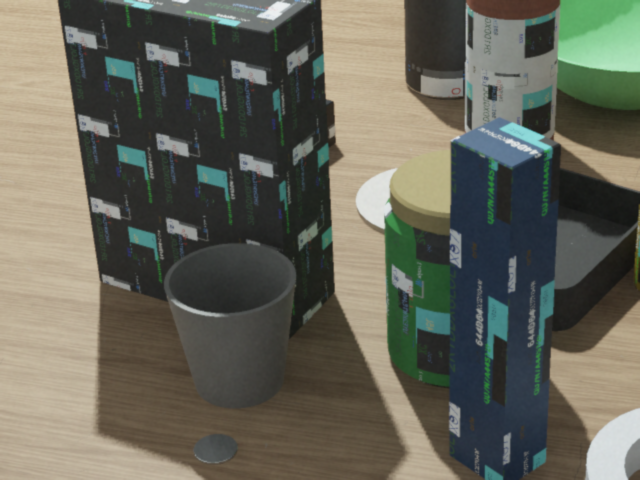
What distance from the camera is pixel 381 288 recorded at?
97.1 centimetres

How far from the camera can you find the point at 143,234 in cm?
94.7

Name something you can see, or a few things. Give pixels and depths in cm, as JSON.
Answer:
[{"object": "box", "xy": [501, 296], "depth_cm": 73.0}, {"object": "coin", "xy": [215, 449], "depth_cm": 83.4}]

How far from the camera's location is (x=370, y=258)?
1.004 metres

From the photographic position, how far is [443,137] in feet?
3.775

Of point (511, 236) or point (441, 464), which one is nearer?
point (511, 236)

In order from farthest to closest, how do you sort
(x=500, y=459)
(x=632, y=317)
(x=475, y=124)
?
(x=475, y=124) > (x=632, y=317) > (x=500, y=459)

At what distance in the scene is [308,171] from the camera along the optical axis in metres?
0.894

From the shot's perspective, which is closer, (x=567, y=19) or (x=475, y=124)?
(x=475, y=124)

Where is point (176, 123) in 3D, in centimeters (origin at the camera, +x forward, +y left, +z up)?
(88.3, 8.8, 7.2)

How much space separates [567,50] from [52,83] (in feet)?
1.481

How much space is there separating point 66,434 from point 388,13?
2.122ft

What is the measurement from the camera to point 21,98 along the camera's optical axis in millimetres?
1246

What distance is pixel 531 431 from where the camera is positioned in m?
0.791

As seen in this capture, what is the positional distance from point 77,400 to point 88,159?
16.1cm

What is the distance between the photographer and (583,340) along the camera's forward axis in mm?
911

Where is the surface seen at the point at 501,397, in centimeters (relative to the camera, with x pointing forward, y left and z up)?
(76.3, -9.6, -8.3)

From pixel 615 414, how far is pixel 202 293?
25.9 cm
